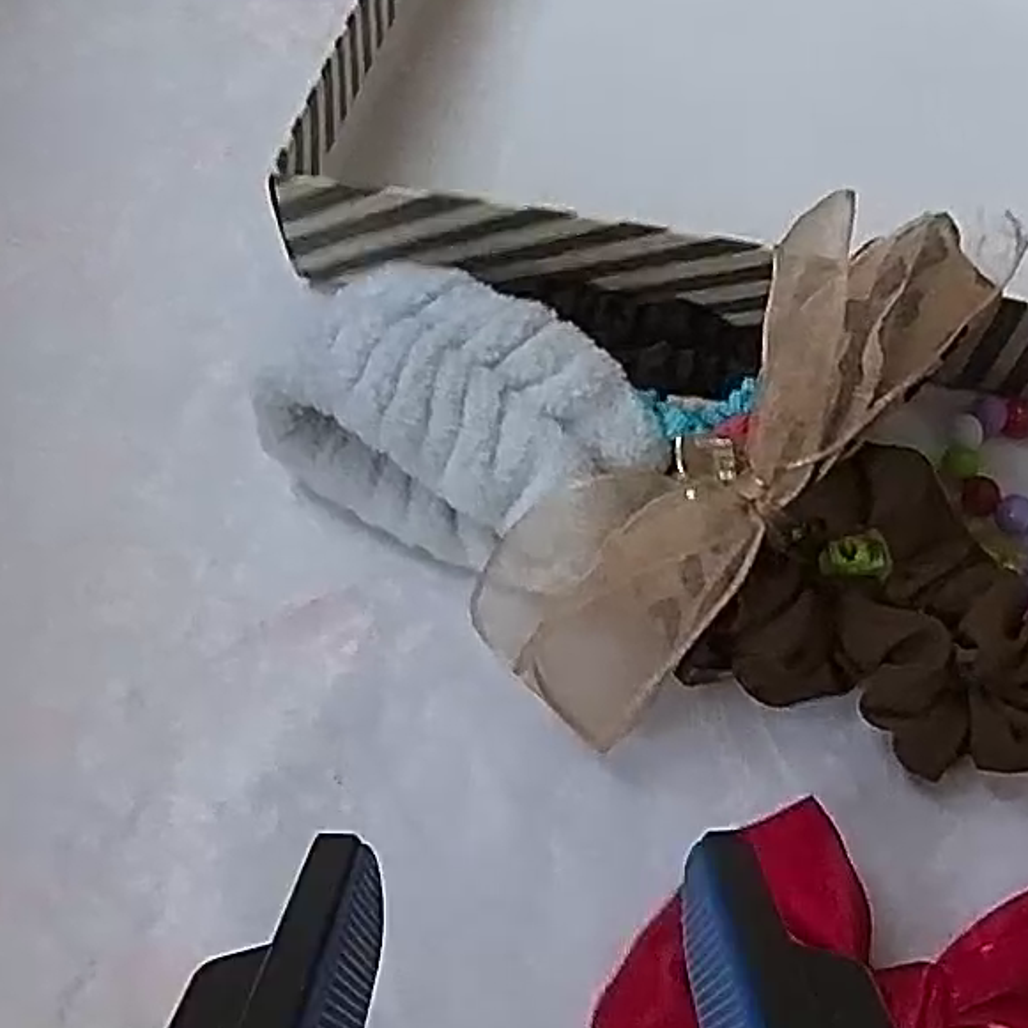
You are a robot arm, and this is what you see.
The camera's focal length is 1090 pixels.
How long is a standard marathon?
A standard marathon is about 42.2 kilometres long.
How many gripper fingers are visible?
There are two gripper fingers visible.
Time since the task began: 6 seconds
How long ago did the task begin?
The task began 6 seconds ago.
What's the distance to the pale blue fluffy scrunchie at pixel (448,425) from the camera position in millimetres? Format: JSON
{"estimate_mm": 209}
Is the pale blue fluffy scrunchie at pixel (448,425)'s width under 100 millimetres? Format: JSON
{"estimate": true}
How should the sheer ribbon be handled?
Grip gently, without snagging it.
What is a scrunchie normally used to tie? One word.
Hair
